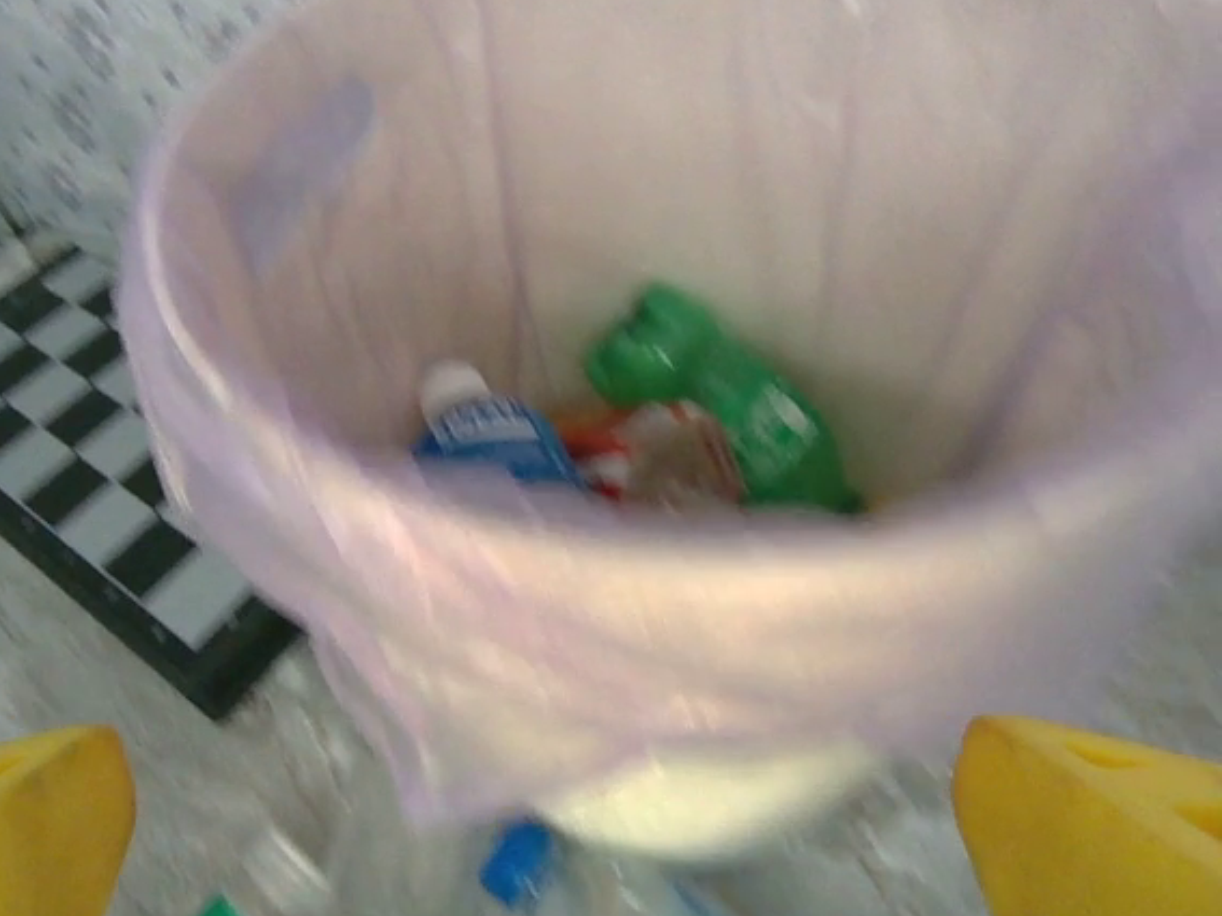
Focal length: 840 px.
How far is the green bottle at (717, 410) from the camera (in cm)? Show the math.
Physical size ≈ 12.7 cm
Edges: (622, 323), (827, 510)
Size in pixels = sqrt((827 - 622)^2 + (510 - 323)^2) = 277 px
Depth = focal length * physical size / size in pixels = 840 * 12.7 / 277 = 38.5 cm
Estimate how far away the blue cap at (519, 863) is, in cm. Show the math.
Physical size ≈ 2.4 cm
Edges: (491, 849), (545, 876)
Size in pixels = sqrt((545 - 491)^2 + (876 - 849)^2) = 60 px
Depth = focal length * physical size / size in pixels = 840 * 2.4 / 60 = 33.6 cm
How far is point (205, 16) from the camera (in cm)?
50.4
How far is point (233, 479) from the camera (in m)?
0.141
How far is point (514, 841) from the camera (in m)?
0.337
